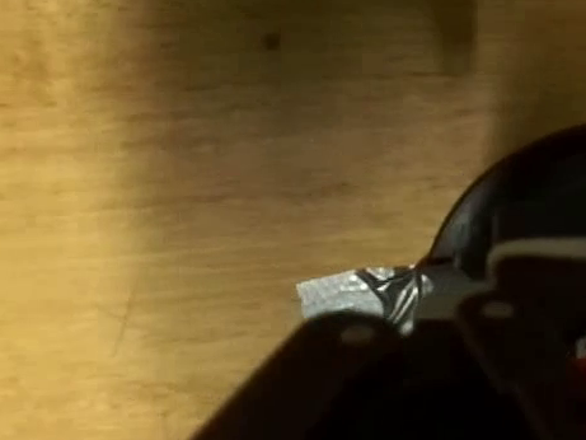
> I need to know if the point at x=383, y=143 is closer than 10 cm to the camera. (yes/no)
no
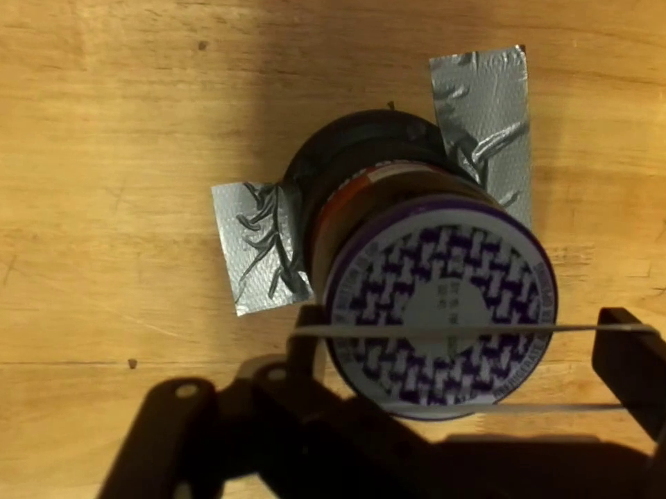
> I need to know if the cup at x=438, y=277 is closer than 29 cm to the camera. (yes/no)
yes
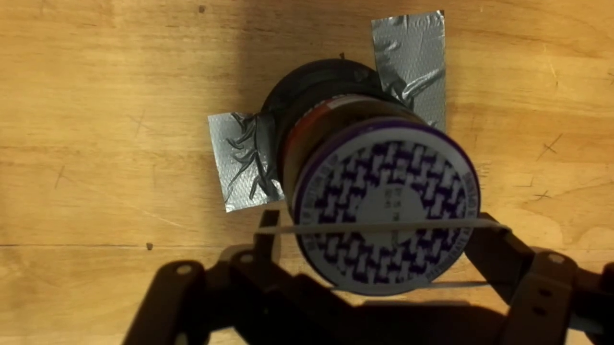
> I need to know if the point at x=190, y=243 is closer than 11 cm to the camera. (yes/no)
no
